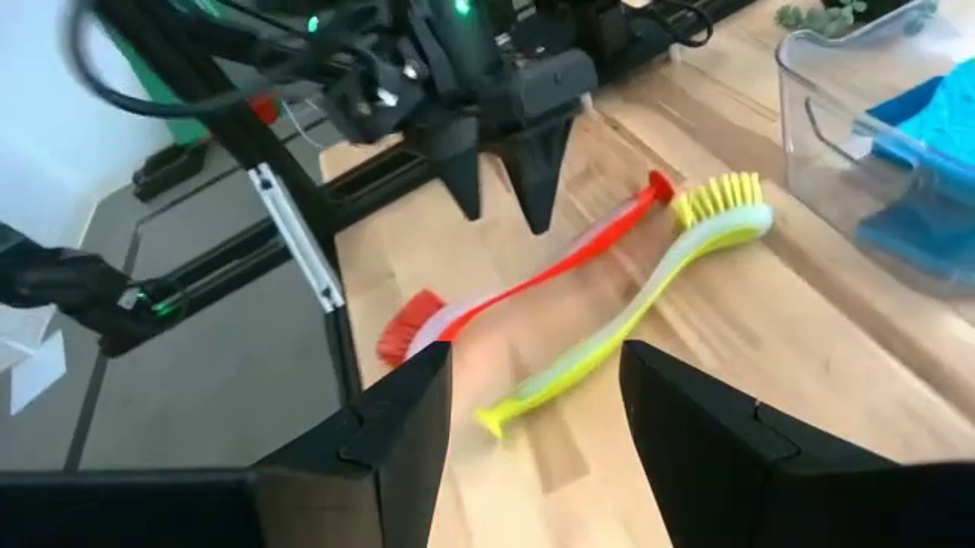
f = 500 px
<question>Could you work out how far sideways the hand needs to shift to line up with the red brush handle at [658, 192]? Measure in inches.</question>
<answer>Right 4.6 inches</answer>
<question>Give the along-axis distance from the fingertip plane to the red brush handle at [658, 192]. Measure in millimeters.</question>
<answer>293 millimeters</answer>
